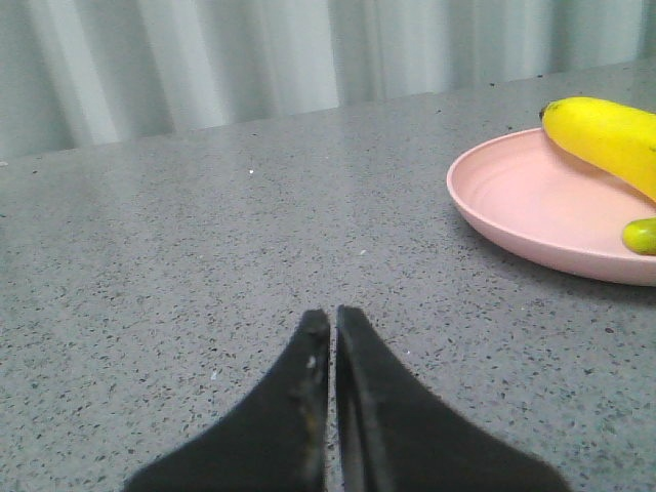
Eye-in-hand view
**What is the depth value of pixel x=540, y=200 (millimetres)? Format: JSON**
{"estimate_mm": 332}

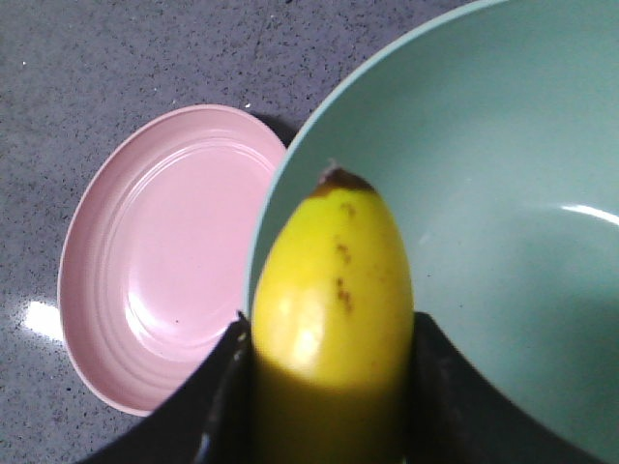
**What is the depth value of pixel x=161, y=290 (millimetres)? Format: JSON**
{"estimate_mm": 326}

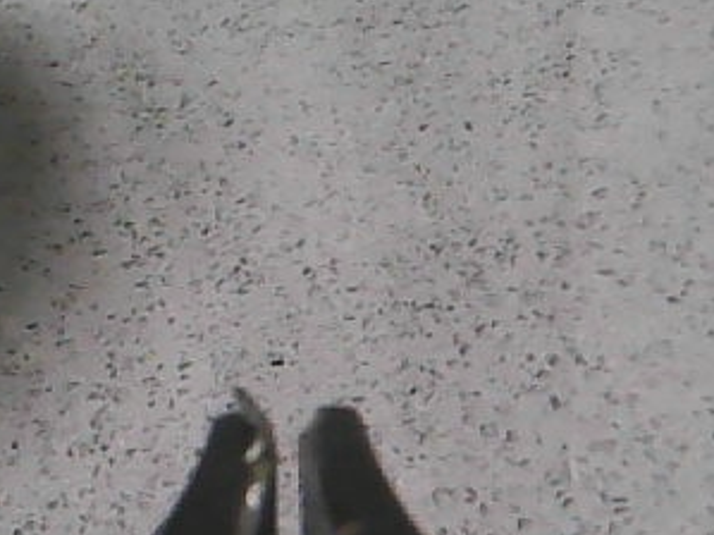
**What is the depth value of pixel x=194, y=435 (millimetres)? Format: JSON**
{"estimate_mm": 242}

